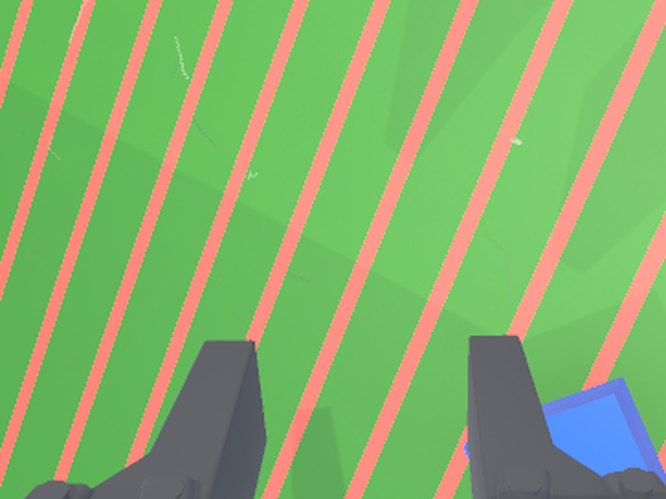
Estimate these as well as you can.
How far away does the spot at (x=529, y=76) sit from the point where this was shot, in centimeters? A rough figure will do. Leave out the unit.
17

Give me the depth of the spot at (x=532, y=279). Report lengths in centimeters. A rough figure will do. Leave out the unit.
17

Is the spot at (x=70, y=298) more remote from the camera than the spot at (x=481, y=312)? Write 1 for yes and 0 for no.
1

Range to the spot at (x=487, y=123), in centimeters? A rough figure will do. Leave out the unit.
17

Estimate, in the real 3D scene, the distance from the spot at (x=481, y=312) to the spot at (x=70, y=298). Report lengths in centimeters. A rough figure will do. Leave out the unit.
11

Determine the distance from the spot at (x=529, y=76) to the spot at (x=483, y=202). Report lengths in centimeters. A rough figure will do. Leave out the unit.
3

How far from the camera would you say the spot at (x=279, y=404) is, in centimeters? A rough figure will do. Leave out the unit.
20

